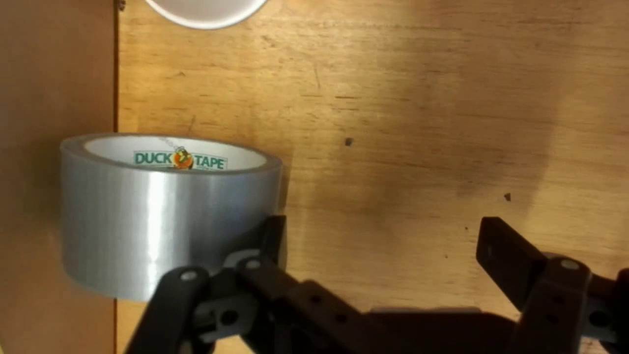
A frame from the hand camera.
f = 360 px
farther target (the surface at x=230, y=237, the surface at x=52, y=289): surface at x=52, y=289
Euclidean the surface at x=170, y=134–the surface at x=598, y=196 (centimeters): 23
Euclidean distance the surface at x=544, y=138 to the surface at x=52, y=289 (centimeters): 26
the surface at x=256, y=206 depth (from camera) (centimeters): 15
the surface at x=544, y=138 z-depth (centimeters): 19
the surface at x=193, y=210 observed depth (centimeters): 13
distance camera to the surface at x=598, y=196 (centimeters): 20
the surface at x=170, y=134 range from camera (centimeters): 19
